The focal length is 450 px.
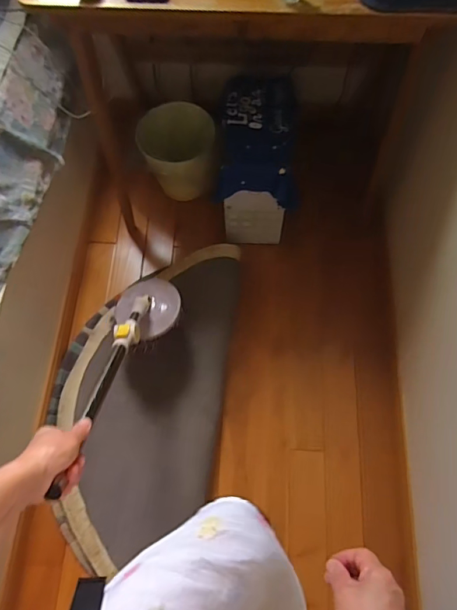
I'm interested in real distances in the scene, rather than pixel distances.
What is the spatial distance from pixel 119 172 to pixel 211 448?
97.3cm

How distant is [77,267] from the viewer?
1.420m

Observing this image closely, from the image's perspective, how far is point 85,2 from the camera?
797 mm

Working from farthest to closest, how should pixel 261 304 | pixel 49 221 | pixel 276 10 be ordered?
pixel 261 304
pixel 49 221
pixel 276 10

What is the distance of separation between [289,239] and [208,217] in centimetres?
26.8

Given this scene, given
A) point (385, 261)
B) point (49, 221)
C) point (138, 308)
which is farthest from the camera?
point (385, 261)

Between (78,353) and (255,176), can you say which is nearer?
(255,176)

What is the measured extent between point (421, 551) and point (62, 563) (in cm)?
89.6

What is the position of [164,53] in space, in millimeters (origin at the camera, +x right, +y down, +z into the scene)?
(-215, -836, 1502)

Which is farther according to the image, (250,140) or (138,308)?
(250,140)

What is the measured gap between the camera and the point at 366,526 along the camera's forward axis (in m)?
1.194

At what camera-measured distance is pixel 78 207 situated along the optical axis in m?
1.367

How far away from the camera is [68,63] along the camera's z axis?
1273 mm

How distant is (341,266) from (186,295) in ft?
1.605

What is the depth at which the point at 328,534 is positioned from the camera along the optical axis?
115.8 cm

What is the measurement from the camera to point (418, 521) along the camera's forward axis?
3.517 feet

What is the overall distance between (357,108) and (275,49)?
0.314 meters

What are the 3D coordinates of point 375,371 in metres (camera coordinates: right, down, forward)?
(0.421, 0.189, 1.289)

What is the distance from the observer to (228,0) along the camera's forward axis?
79.7 cm

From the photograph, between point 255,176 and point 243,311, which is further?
point 243,311

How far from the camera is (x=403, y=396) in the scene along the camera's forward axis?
118.3cm

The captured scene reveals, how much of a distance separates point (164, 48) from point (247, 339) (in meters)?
0.995

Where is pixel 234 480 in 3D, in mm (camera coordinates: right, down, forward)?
(15, 464, 1191)
